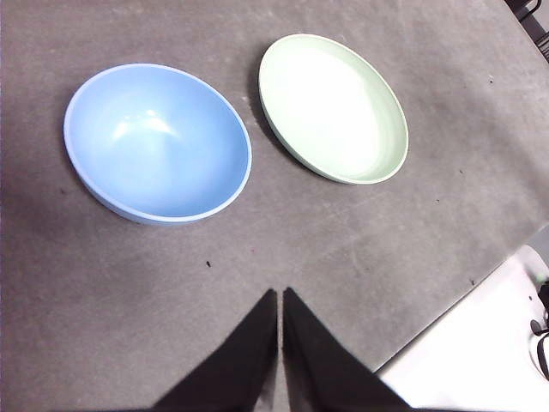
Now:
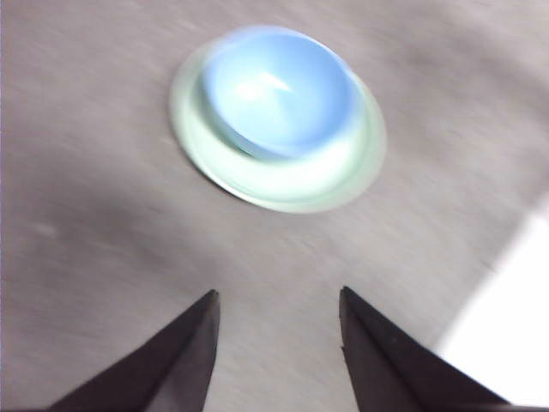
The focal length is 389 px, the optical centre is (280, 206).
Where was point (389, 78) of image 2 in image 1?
[416, 111]
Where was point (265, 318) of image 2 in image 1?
[294, 257]
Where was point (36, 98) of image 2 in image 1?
[146, 26]
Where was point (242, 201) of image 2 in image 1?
[291, 162]
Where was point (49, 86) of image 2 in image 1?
[158, 21]
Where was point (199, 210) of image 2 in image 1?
[257, 157]
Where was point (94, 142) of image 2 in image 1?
hidden
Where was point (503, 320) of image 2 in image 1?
[475, 321]
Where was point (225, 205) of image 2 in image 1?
[278, 160]
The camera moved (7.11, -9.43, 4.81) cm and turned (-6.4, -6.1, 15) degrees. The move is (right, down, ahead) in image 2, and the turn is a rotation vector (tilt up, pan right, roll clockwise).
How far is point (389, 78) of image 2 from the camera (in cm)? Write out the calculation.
Same point in image 1: (416, 111)
Lens distortion: small
With the camera's turn undone = (416, 111) rotated by (6.4, 6.1, -15) degrees = (432, 18)
Parallax in y = 18 - 78 = -60 px
Pixels from centre = 18 - 206 = -188 px
Depth = (focal length * move down - pixels from centre * move ahead) / parallax = (389 * (-9.43) - (-188) * 4.81) / (-60) = (-3668.27 - (-904.28)) / (-60) = -2763.99 / (-60) = 46.1 cm
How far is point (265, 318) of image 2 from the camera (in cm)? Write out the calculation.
Same point in image 1: (294, 257)
Lens distortion: small
With the camera's turn undone = (294, 257) rotated by (6.4, 6.1, -15) degrees = (342, 203)
Parallax in y = 203 - 318 = -115 px
Pixels from centre = 203 - 206 = -3 px
Depth = (focal length * move down - pixels from centre * move ahead) / parallax = (389 * (-9.43) - (-3) * 4.81) / (-115) = (-3668.27 - (-14.43)) / (-115) = -3653.84 / (-115) = 31.8 cm
